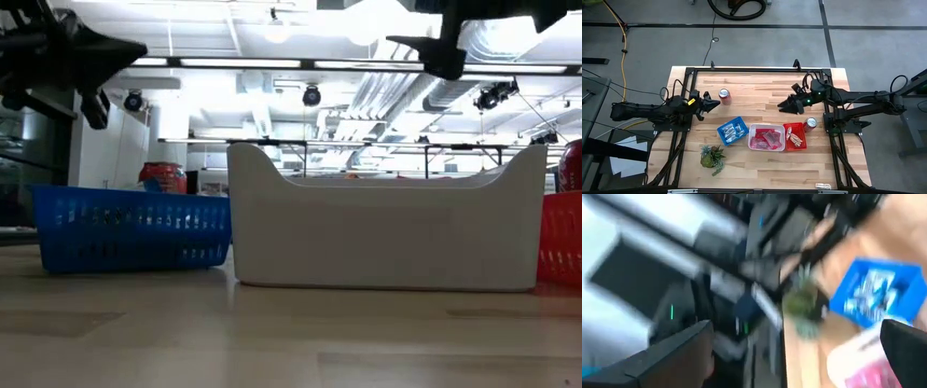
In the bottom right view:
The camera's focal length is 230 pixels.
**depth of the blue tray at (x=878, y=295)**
roughly 0.38 m

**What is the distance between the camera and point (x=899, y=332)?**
roughly 0.09 m

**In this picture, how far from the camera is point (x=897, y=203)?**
roughly 0.50 m

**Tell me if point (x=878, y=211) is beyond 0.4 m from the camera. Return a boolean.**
true

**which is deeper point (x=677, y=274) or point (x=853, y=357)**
point (x=677, y=274)

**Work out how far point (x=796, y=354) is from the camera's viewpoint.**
roughly 0.58 m

